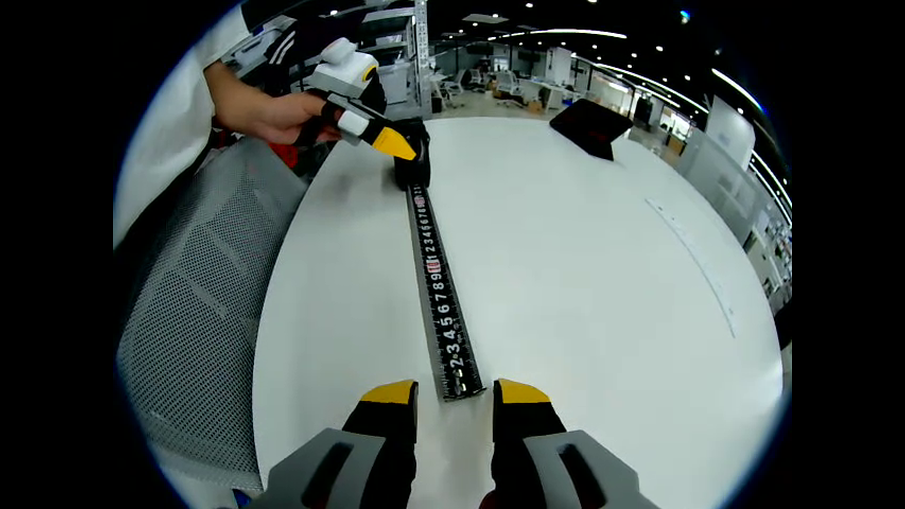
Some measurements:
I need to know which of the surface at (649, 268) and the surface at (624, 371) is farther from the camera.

surface at (649, 268)

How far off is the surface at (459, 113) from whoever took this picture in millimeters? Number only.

2862

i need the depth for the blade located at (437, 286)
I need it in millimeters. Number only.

172

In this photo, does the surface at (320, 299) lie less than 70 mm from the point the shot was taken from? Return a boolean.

false

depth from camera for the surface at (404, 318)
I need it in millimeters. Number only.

163

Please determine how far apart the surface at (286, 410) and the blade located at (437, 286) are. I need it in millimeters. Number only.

161

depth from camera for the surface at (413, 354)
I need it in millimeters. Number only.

145

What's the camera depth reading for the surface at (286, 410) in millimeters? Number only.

108

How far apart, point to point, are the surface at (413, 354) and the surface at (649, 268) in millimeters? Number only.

255

